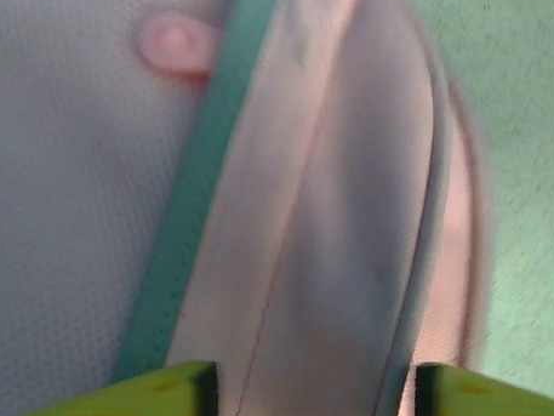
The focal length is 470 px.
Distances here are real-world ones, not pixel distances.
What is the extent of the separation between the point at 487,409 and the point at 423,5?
37.8 centimetres

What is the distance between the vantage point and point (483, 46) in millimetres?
409

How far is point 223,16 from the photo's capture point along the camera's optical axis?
175 mm

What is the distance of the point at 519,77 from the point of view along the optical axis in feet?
1.401

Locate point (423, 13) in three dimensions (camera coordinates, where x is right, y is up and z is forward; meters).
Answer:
(0.120, 0.159, 0.379)

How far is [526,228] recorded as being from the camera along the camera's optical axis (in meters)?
0.403

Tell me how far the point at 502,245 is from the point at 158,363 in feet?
1.087

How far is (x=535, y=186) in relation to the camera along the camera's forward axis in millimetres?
417

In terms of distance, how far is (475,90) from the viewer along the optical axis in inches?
15.58

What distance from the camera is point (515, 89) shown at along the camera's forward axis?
422mm

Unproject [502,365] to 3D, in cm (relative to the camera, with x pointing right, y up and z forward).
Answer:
(18.2, -12.7, 36.7)

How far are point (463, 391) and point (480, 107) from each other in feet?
1.211

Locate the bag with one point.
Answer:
(320, 227)

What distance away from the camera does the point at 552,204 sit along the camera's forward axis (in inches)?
16.71
